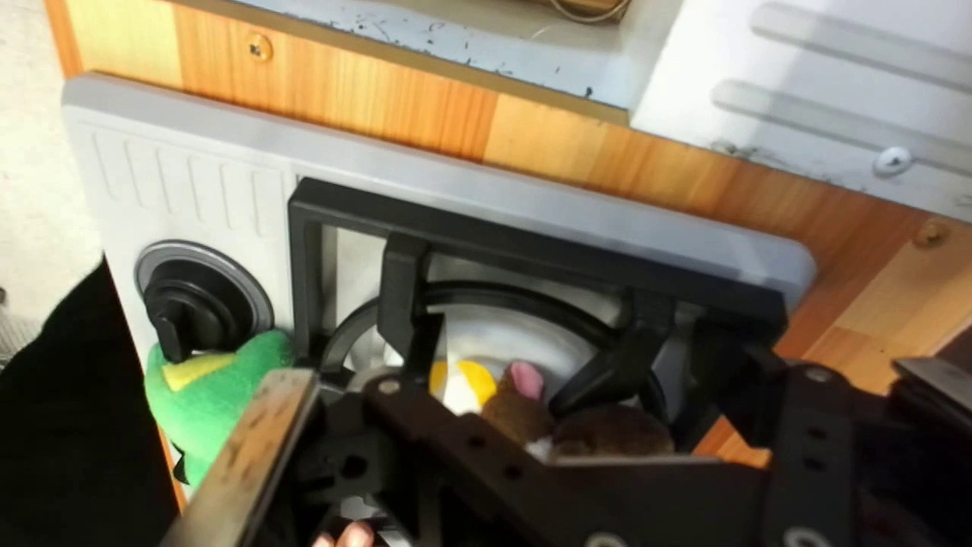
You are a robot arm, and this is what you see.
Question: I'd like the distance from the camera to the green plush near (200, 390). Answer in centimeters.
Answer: Depth: 17.9 centimeters.

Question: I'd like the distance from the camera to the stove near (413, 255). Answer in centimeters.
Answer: Depth: 14.8 centimeters.

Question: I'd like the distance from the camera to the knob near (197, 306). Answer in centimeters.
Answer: Depth: 18.2 centimeters.

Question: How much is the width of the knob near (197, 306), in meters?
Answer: Something like 0.031 meters.

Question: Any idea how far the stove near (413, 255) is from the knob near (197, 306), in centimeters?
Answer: Around 8.3 centimeters, point to point.

